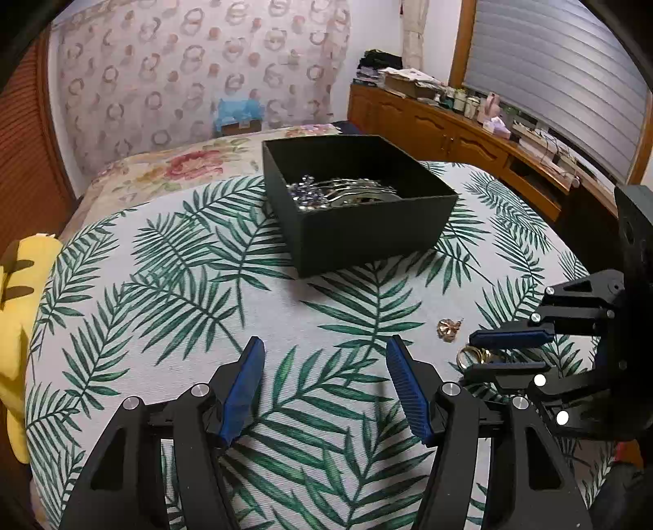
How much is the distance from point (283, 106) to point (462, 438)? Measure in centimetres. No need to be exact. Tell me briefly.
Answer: Straight-line distance, point (283, 106) to point (462, 438): 219 cm.
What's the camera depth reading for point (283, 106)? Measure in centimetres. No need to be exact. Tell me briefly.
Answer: Point (283, 106) appears at a camera distance of 166 cm.
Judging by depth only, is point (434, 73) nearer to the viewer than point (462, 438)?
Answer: No
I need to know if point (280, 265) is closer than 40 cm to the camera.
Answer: Yes
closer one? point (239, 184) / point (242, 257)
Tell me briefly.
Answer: The nearer to the camera, of point (239, 184) and point (242, 257), is point (242, 257).
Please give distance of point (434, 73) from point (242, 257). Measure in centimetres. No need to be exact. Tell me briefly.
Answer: A string stretched from point (434, 73) to point (242, 257) would measure 221 cm.
